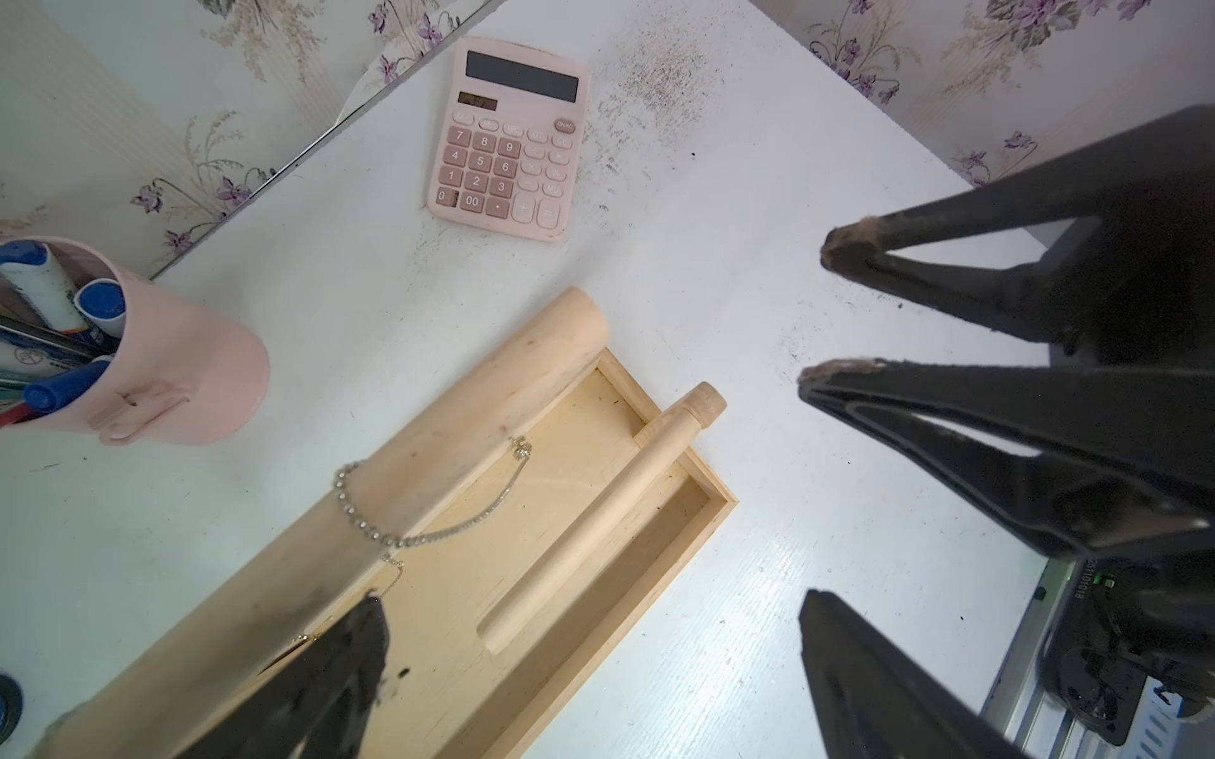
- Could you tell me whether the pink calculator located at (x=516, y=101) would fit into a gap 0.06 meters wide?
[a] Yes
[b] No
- [b]
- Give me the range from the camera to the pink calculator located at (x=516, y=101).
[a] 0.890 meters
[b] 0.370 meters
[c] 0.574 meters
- [b]
